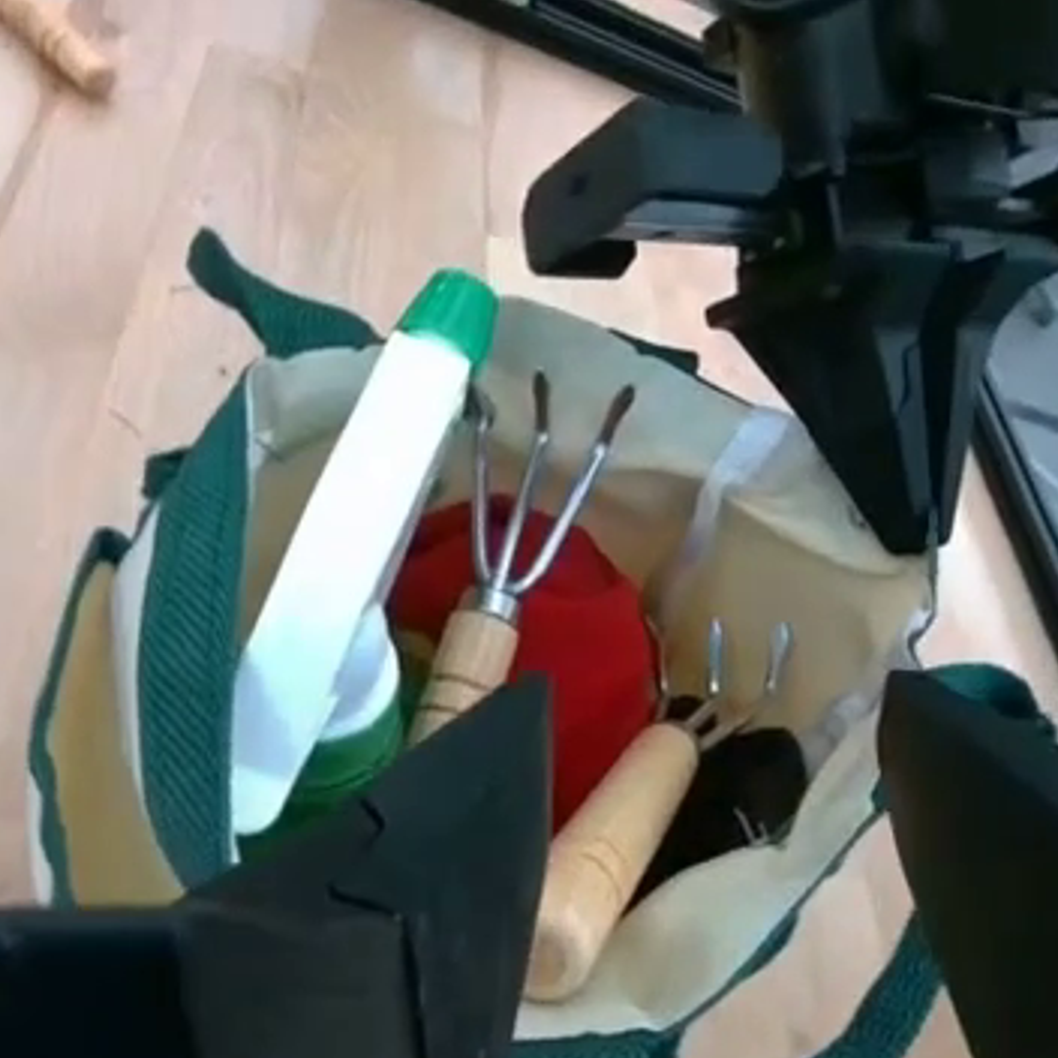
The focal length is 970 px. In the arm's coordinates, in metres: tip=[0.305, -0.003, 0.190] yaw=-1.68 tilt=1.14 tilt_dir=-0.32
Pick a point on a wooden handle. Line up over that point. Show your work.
Wooden handle: pixel (608, 837)
Where the gripper would land: below the picture
Offset right in the picture ~ 0.029 m
Offset up in the picture ~ 0.031 m
Picture right, in the arm's axes = (cos(yaw), sin(yaw)) = (cos(-1.68), sin(-1.68)) = (-0.109, -0.994)
Picture up, in the arm's axes = (-sin(yaw), cos(yaw)) = (0.994, -0.109)
Move = offset right * picture right + offset up * picture up = 0.029 * (-0.109, -0.994) + 0.031 * (0.994, -0.109) = (0.028, -0.032) m
Goal = tip + move = (0.305, -0.003) + (0.028, -0.032) = (0.333, -0.035) m
Distance to move = sqrt(0.028**2 + (-0.032)**2) = 0.043 m
Lined up before the move (within 0.02 m)? 0.043 >= 0.02, so no
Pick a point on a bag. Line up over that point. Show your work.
Bag: pixel (716, 518)
Where the gripper would land: below the picture
Offset right in the picture ~ 0.055 m
Offset up in the picture ~ 0.122 m
Picture right, in the arm's axes = (cos(yaw), sin(yaw)) = (cos(-1.68), sin(-1.68)) = (-0.109, -0.994)
Picture up, in the arm's axes = (-sin(yaw), cos(yaw)) = (0.994, -0.109)
Move = offset right * picture right + offset up * picture up = 0.055 * (-0.109, -0.994) + 0.122 * (0.994, -0.109) = (0.115, -0.068) m
Goal = tip + move = (0.305, -0.003) + (0.115, -0.068) = (0.420, -0.071) m
Distance to move = sqrt(0.115**2 + (-0.068)**2) = 0.134 m
Lined up before the move (within 0.02 m)? 0.134 >= 0.02, so no
